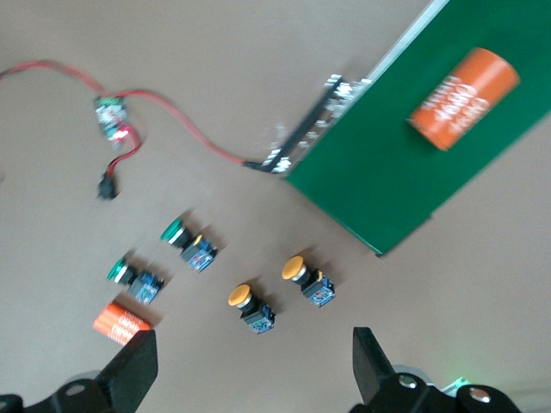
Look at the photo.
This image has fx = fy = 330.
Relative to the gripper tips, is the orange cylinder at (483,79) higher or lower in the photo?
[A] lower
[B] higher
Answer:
B
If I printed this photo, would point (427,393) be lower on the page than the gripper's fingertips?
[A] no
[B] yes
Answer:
B
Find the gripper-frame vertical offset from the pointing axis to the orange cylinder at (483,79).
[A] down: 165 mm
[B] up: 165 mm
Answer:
B
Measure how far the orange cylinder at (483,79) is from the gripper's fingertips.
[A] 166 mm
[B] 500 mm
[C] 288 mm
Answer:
C
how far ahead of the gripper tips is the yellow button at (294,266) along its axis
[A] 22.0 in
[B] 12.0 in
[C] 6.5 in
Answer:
B
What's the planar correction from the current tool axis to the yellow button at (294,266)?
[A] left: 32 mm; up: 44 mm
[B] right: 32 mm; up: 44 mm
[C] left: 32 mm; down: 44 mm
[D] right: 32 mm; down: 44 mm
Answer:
D
